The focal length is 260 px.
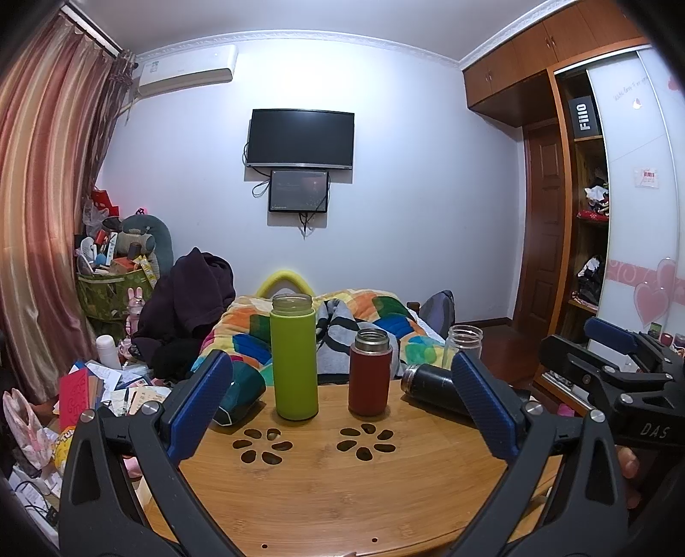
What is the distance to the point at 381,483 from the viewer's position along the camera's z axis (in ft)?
0.736

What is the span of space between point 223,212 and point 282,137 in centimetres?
66.8

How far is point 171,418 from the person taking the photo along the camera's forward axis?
6.4 centimetres

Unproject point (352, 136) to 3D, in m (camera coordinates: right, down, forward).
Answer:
(0.070, -1.000, 1.696)

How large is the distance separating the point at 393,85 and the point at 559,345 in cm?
224.8

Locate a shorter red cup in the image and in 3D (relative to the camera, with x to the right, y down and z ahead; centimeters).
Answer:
[370, 372], at (3.9, 13.2, 34.9)

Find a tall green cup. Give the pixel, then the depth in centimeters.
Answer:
(294,358), 33.1 centimeters

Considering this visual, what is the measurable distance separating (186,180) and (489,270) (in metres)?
2.674

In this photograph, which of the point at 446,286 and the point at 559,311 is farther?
the point at 446,286

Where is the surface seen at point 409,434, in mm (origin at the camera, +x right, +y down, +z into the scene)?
(91, 218, 310)

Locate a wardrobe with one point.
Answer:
(600, 214)

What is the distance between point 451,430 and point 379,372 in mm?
142

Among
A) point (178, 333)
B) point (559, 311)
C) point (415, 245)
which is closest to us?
point (178, 333)

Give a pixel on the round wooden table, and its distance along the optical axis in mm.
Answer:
(343, 493), 210 mm

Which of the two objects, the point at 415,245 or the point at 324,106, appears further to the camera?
the point at 415,245

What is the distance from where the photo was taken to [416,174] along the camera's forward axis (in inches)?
74.42

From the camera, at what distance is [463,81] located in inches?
70.18

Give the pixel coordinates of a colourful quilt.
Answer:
(357, 306)

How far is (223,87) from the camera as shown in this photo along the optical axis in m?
1.483

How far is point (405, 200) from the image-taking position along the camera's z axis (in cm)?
191.8

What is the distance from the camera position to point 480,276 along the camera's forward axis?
2.184 m

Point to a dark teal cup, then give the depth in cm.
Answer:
(240, 392), 32.1 cm

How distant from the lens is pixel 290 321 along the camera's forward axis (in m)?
0.322
